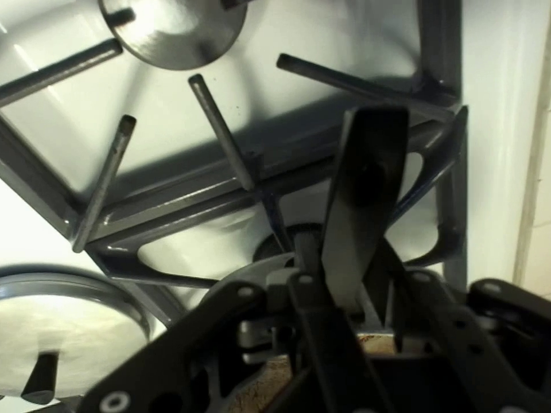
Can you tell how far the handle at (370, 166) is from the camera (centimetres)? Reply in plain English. About 13 centimeters from the camera.
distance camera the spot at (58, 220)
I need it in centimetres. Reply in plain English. I'd estimate 26 centimeters.
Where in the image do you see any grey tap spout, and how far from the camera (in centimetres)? I'd need a view that shows the grey tap spout, and this one doesn't.
